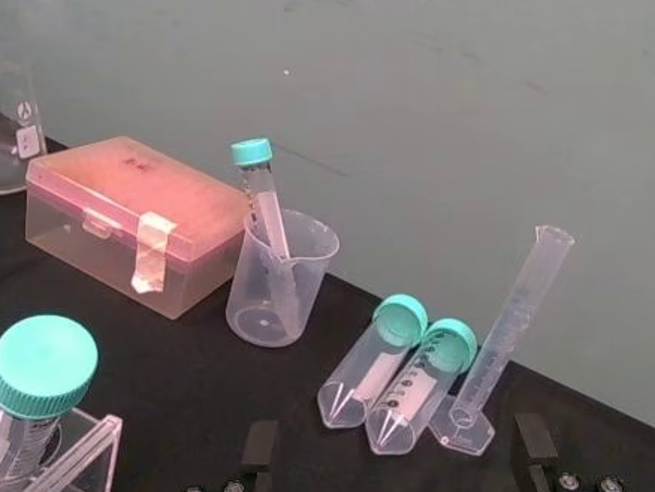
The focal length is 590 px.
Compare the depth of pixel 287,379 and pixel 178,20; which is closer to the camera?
Pixel 287,379.
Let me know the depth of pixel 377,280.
731 millimetres.
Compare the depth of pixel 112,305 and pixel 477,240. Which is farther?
Pixel 477,240.
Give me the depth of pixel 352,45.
643 millimetres.
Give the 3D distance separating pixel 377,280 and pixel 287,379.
404 millimetres.
